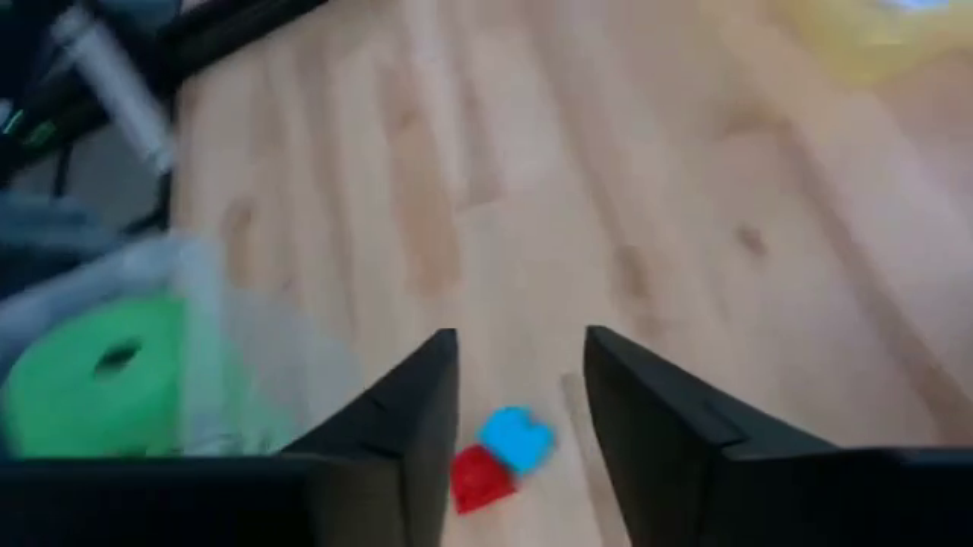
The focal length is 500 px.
[request] Before grasping, in my camera's picture, do I need to go up or down to point straight at the small blue block at pixel (514,438)?
[reply] down
[request] gripper to the small red block at pixel (481,477) move?? left right up down fwd back
[reply] left: 1.2cm, down: 14.7cm and forward: 12.0cm
[request] How far in the gripper's pointing direction does the small blue block at pixel (514,438) lie beyond the fingertips?
[reply] 11.9cm
